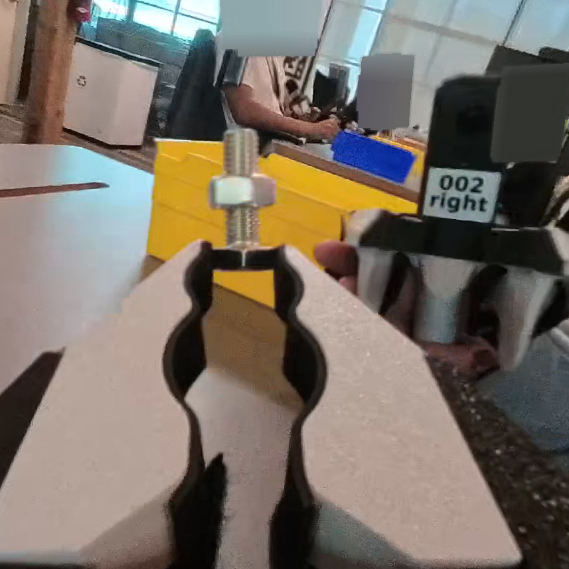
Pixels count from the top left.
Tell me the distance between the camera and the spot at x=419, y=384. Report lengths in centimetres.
Approximately 9.0 centimeters.
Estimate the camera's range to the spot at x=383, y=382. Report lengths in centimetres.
Approximately 9.0 centimeters.
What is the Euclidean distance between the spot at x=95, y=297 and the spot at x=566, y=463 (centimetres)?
Approximately 32.5 centimeters.
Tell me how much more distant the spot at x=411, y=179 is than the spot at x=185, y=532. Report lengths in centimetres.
Approximately 190.8 centimeters.
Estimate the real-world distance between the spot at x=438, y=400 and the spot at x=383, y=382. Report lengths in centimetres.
Approximately 0.9 centimeters.
